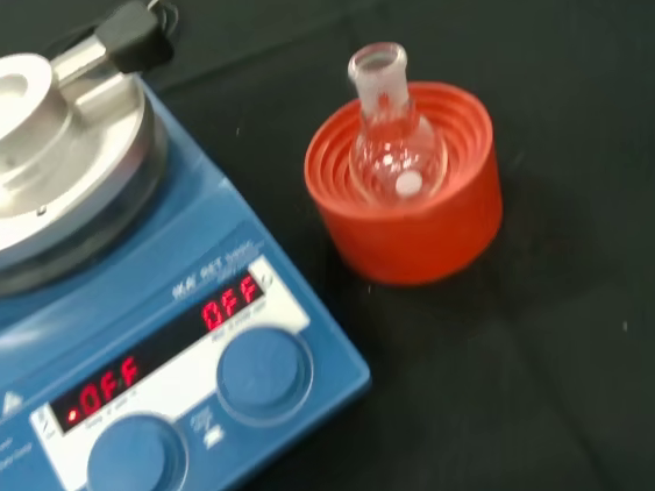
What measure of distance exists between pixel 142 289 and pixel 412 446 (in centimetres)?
13.9

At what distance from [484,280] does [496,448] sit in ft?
0.28

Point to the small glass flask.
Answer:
(391, 143)

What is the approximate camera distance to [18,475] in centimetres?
29.4

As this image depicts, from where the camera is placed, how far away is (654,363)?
29.5 centimetres

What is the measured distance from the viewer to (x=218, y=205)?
1.111 feet

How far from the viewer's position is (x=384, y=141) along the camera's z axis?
0.34m

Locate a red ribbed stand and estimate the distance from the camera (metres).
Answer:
[410,205], 0.331 metres

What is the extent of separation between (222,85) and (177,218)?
20.0 centimetres

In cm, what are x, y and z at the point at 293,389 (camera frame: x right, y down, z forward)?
(-1.4, 5.9, 28.9)

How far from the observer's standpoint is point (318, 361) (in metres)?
0.30

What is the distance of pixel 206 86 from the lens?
51.9 centimetres

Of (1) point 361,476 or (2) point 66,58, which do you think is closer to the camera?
(1) point 361,476

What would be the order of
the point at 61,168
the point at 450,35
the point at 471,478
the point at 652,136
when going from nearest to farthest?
the point at 471,478 < the point at 61,168 < the point at 652,136 < the point at 450,35

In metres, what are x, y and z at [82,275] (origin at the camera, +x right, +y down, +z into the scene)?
(-0.115, 0.014, 0.335)

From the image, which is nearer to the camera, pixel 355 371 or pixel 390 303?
pixel 355 371

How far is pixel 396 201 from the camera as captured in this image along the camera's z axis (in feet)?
1.12

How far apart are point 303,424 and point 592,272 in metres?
0.15

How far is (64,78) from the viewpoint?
1.153 feet
